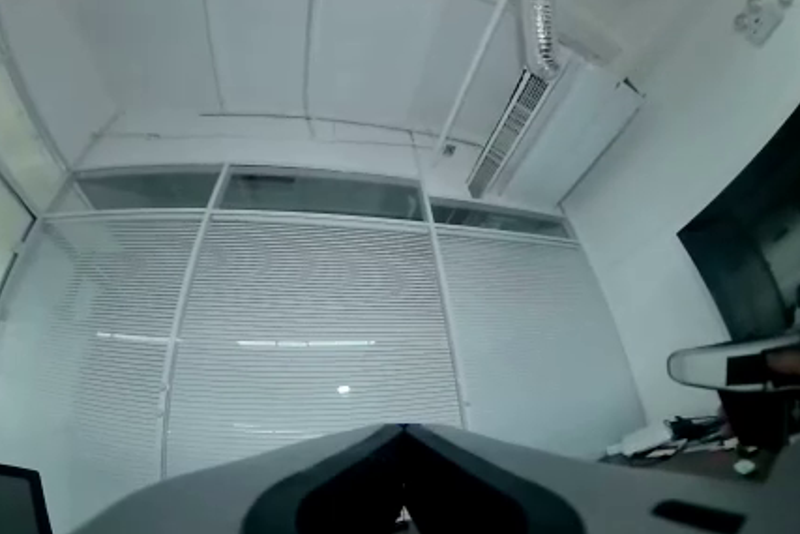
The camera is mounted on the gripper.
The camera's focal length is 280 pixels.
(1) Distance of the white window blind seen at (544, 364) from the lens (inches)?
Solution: approx. 56.4 inches
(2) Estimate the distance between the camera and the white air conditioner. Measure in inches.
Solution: approx. 53.6 inches
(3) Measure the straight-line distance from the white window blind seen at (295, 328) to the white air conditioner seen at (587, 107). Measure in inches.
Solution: approx. 80.6 inches
